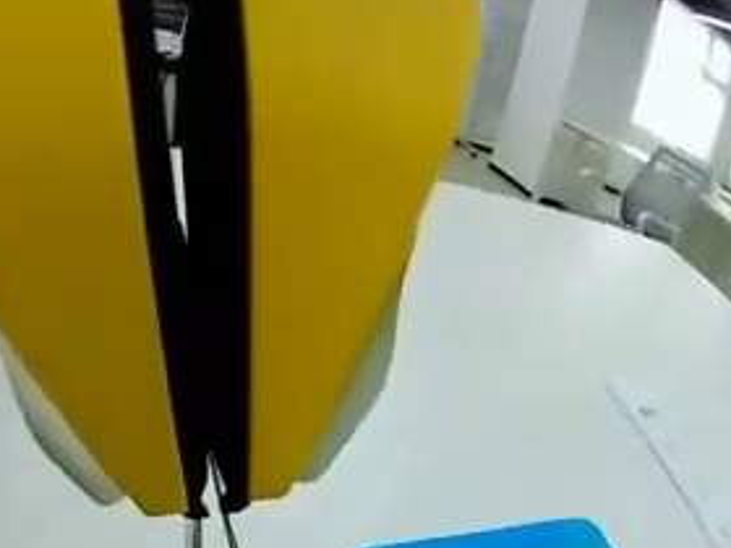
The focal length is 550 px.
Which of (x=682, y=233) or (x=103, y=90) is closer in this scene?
(x=103, y=90)

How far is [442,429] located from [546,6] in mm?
4395

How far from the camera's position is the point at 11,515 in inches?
7.18

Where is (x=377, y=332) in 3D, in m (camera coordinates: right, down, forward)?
(0.001, 0.005, 0.045)

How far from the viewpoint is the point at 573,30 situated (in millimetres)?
3639

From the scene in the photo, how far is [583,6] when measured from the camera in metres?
3.549

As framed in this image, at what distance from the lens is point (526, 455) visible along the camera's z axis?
31.9 cm

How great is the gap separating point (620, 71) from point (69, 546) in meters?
4.700

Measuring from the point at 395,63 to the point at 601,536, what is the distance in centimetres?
22.5

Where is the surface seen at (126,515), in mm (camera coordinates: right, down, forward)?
(-101, 102, 204)

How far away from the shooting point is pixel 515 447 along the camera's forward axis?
323 millimetres

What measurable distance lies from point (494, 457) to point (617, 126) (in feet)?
14.828

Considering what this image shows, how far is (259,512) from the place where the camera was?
22.8 cm

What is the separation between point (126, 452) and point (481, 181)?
13.233 ft

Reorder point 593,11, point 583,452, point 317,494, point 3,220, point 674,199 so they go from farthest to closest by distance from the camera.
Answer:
point 593,11, point 674,199, point 583,452, point 317,494, point 3,220

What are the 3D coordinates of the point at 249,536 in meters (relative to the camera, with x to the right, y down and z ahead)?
(-0.048, 0.113, 0.215)

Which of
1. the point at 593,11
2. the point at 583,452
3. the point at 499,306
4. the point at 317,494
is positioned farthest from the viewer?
the point at 593,11

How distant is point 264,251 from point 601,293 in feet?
2.106

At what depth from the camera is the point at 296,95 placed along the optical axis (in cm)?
3.9

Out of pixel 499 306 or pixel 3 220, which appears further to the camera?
pixel 499 306

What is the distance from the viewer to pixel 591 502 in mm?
298

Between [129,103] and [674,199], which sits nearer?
[129,103]

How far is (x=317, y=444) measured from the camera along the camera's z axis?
45 millimetres
